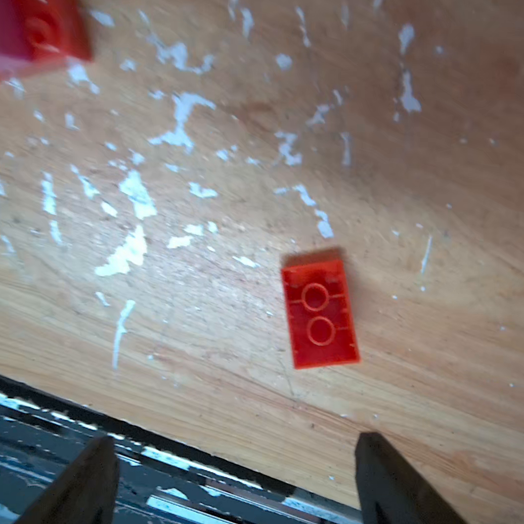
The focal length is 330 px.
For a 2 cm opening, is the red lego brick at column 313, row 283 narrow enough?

no

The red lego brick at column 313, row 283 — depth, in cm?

17.2 cm

